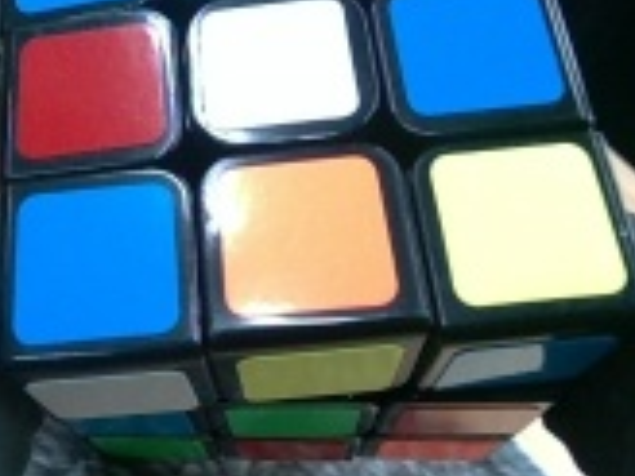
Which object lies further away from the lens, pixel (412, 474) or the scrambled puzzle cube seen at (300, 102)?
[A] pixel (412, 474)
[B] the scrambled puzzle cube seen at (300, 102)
A
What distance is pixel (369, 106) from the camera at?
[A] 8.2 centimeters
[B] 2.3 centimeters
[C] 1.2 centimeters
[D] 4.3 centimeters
A
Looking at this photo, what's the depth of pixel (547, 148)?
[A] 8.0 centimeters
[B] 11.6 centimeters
A
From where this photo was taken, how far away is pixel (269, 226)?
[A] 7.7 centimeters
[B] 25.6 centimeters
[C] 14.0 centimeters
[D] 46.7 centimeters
A
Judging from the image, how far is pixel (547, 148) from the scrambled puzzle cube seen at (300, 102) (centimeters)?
2.3 centimeters.
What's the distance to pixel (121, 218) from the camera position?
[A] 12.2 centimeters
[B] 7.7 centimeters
B
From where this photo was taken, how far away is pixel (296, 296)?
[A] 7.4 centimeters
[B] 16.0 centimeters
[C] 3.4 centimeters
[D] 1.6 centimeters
A
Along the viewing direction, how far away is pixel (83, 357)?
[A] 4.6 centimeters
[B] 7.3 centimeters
B
